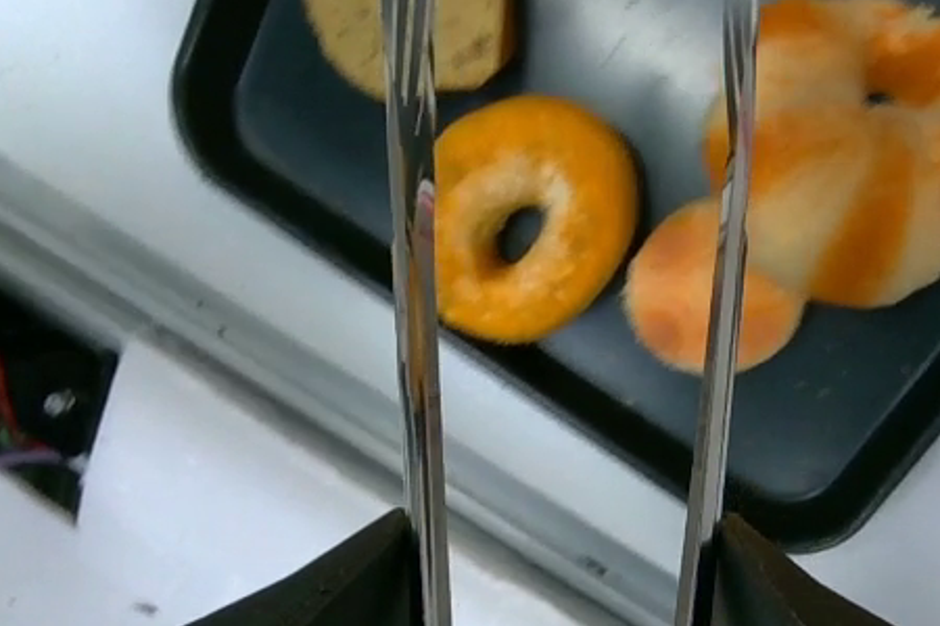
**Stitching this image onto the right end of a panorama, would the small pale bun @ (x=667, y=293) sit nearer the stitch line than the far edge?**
No

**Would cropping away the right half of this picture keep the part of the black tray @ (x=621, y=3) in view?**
No

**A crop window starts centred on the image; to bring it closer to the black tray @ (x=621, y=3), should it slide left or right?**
Right

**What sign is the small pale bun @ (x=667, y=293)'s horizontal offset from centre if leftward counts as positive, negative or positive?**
Negative

